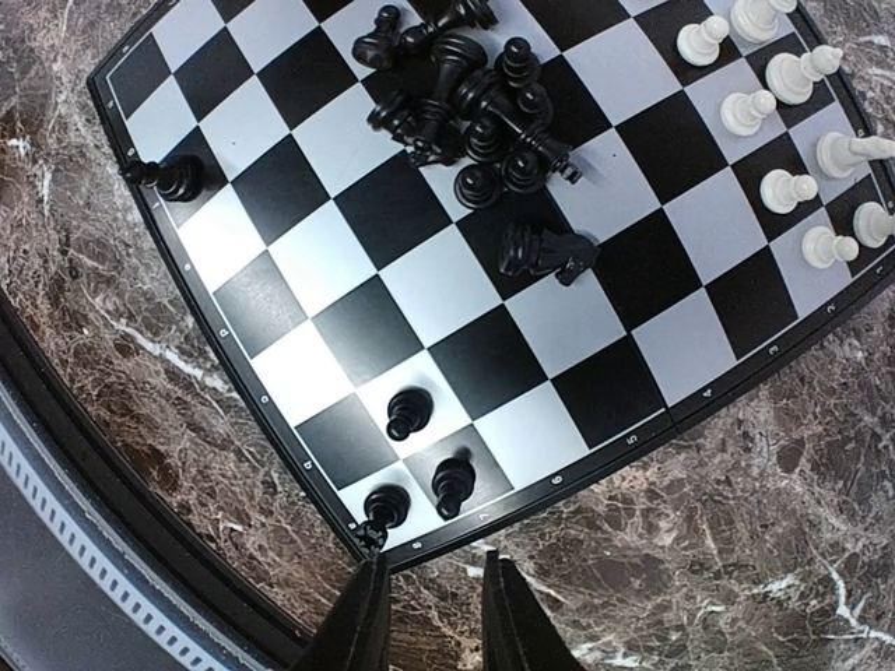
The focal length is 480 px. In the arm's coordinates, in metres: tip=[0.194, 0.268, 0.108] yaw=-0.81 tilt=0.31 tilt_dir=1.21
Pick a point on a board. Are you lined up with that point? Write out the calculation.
Board: pixel (343, 285)
Going straight down, the gripper lands at: (467, 442)
Error right in the image ≈ -0.044 m
Error up in the image ≈ 0.057 m
Image right, in the arm's axes = (cos(yaw), sin(yaw)) = (cos(-0.81), sin(-0.81)) = (0.689, -0.724)
Image up, in the arm's axes = (-sin(yaw), cos(yaw)) = (0.724, 0.689)
Move = error right × image right + error up × image up = -0.044 × (0.689, -0.724) + 0.057 × (0.724, 0.689) = (0.011, 0.071) m
New position = tip + move = (0.194, 0.268) + (0.011, 0.071) = (0.205, 0.339) m
Distance to move = √(0.011² + 0.071²) = 0.072 m
Lined up (within 0.02 m)? 0.072 ≥ 0.02, so no
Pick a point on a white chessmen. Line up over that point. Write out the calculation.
White chessmen: pixel (744, 112)
Going straight down, the gripper lands at: (467, 442)
Error right in the image ≈ 0.097 m
Error up in the image ≈ 0.120 m
Image right, in the arm's axes = (cos(yaw), sin(yaw)) = (cos(-0.81), sin(-0.81)) = (0.689, -0.724)
Image up, in the arm's axes = (-sin(yaw), cos(yaw)) = (0.724, 0.689)
Move = error right × image right + error up × image up = 0.097 × (0.689, -0.724) + 0.120 × (0.724, 0.689) = (0.154, 0.012) m
New position = tip + move = (0.194, 0.268) + (0.154, 0.012) = (0.348, 0.280) m
Distance to move = √(0.154² + 0.012²) = 0.154 m
Lined up already (within 0.02 m)? 0.154 ≥ 0.02, so no
